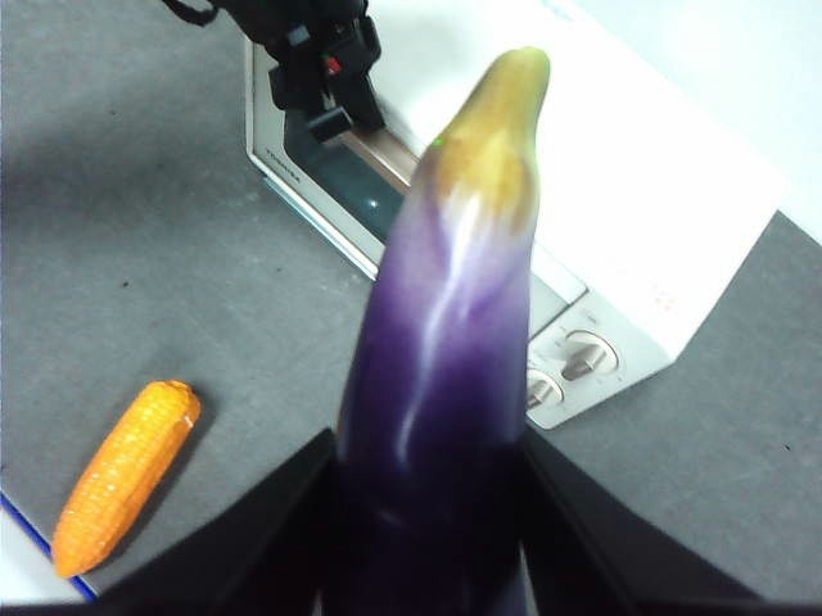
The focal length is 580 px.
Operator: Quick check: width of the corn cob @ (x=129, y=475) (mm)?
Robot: About 45 mm
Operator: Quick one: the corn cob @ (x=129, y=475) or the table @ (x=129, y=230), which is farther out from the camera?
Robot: The table
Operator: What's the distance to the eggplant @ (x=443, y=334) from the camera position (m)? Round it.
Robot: About 0.09 m
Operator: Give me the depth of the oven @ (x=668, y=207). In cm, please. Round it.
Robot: About 39 cm
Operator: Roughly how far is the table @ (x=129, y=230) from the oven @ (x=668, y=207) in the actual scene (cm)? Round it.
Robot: About 43 cm
